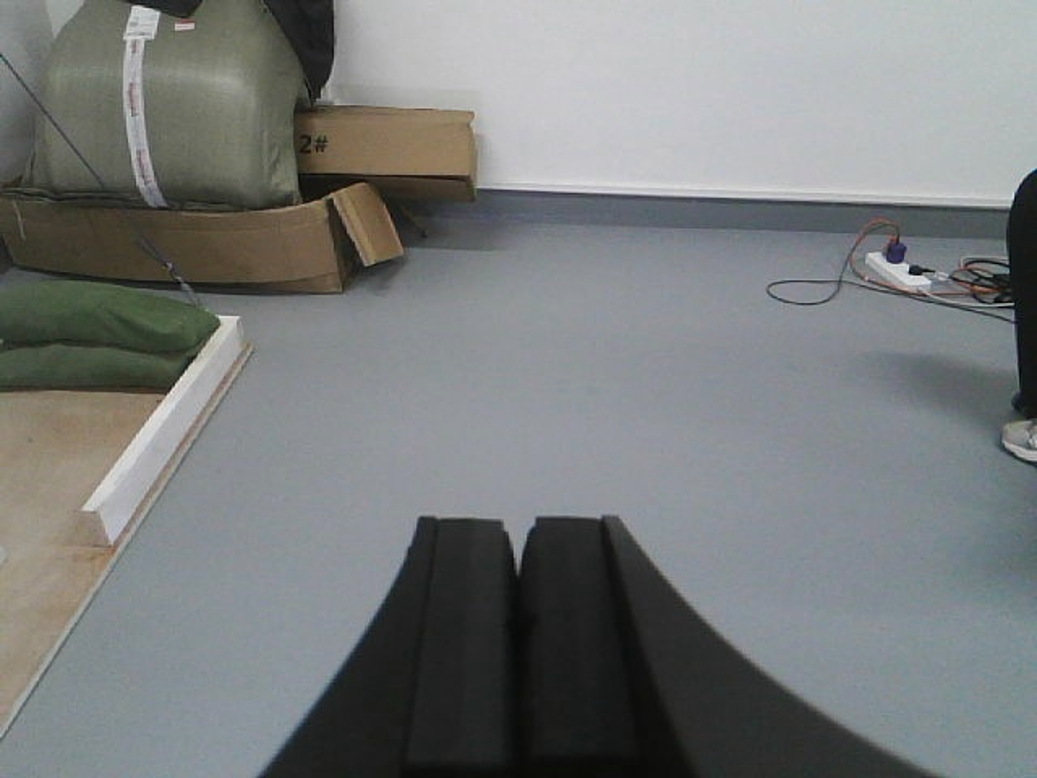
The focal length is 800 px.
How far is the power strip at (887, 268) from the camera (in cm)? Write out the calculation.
Actual span: about 19.5 cm
Endpoints: (866, 257), (927, 288)
Apparent span = sqrt((927 - 866)^2 + (288 - 257)^2) = 68 px
Depth = focal length * actual span / apparent span = 800 * 19.5 / 68 = 229.4 cm
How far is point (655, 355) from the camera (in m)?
1.92
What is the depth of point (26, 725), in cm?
107.2
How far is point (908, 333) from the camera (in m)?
2.04
